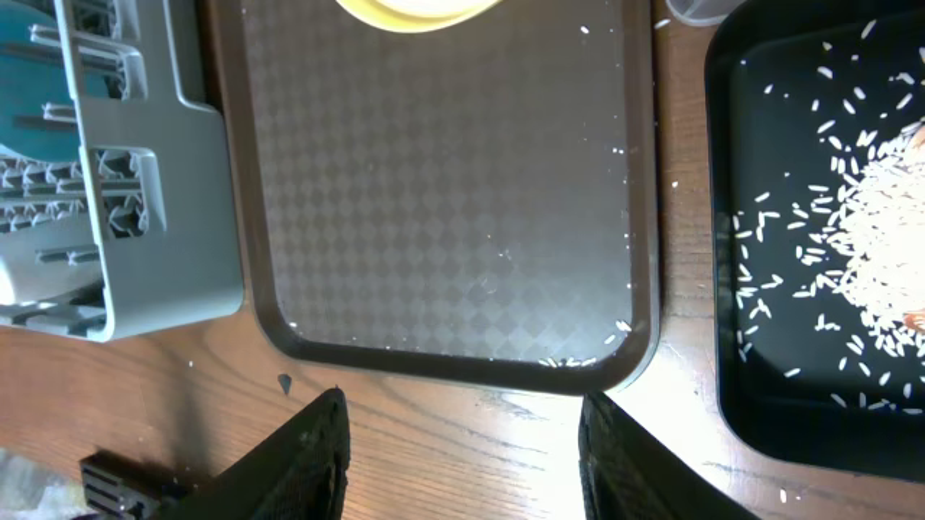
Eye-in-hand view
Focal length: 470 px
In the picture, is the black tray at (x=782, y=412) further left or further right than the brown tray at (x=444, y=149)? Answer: right
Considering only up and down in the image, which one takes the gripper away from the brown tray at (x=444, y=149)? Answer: down
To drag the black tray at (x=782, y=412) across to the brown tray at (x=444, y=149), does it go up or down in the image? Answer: up
